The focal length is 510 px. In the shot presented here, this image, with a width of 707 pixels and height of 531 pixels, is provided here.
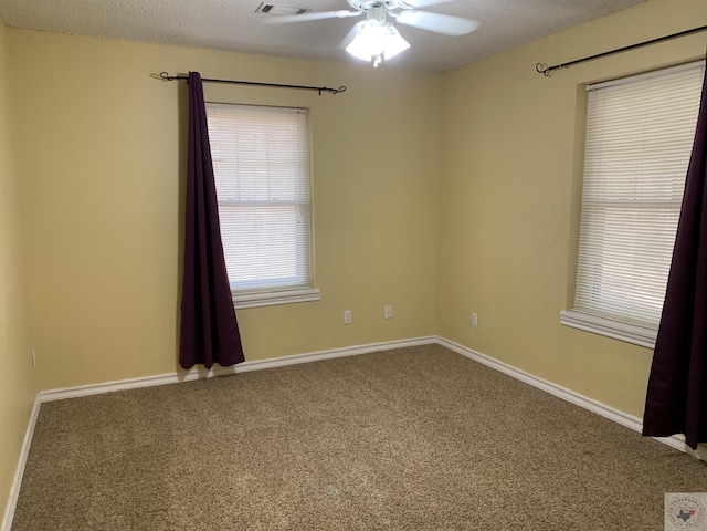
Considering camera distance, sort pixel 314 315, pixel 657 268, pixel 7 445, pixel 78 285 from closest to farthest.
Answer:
pixel 7 445 → pixel 657 268 → pixel 78 285 → pixel 314 315

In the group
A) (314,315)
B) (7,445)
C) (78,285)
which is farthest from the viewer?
(314,315)

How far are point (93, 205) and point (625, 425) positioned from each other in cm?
360

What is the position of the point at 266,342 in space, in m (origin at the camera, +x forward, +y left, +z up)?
(4.00, 0.68, -0.60)

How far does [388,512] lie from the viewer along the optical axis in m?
2.18

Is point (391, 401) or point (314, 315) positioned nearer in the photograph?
point (391, 401)

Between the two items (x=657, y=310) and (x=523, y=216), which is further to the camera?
(x=523, y=216)

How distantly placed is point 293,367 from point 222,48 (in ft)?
7.88

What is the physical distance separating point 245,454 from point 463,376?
177cm

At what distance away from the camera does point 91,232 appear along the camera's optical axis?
3.40 meters

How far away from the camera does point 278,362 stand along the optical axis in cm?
405

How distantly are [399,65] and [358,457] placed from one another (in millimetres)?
2998

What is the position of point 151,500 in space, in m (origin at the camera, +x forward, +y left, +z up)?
(2.27, 0.90, -1.05)

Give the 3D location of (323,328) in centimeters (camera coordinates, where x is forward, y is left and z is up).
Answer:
(421, 25, -52)

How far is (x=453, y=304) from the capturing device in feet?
14.6

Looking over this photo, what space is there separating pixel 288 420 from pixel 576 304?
1994mm

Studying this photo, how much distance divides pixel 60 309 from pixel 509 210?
3190 millimetres

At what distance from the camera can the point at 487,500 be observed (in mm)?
2262

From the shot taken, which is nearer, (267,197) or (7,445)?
(7,445)

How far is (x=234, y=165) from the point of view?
12.5ft

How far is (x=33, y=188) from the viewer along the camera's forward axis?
323cm

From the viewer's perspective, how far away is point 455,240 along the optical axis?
4.36 m

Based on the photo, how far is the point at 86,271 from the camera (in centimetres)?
341
